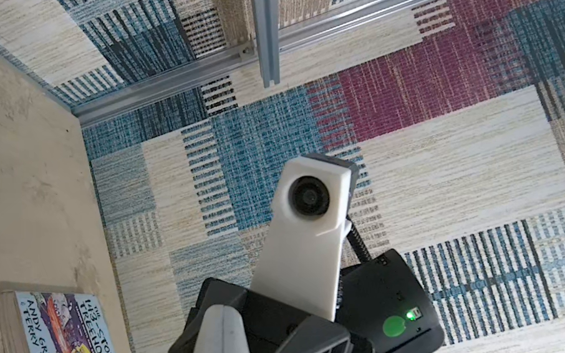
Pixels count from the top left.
**How much farther from the camera is point (78,105) than point (42,343), in cm?**
Point (78,105) is farther by 39.1 cm.

**how far point (78,105) from point (323,64)
Use cm.**
Straight line: 47.9 cm.

**i need the depth for point (268,168)
Use cm.**
Looks like 80.7 cm.

**Please tell me the depth of point (213,186) as seen from the camera. Use cm.**
It's 80.3 cm away.

**Tell me how far into the scene point (386,37) sits, measured from the camera. Use cm.**
85.0 cm, roughly.

**Depth of point (405,206) from the viewer, in cm?**
I'd estimate 78.7 cm.

**Depth reading at point (323,64), in cm?**
It's about 84.3 cm away.

